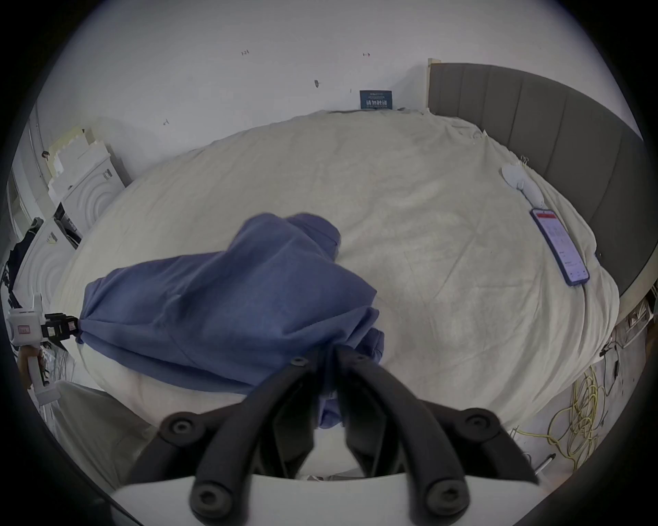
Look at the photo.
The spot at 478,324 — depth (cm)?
About 15 centimeters
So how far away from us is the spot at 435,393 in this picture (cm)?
About 12 centimeters
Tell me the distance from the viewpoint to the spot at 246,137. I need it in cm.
About 65 centimeters
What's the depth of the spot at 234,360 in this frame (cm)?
About 13 centimeters
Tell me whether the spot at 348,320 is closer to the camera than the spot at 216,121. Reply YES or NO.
YES
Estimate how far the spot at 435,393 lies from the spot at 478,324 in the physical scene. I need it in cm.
About 8 centimeters
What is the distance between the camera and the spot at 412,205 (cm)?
About 26 centimeters
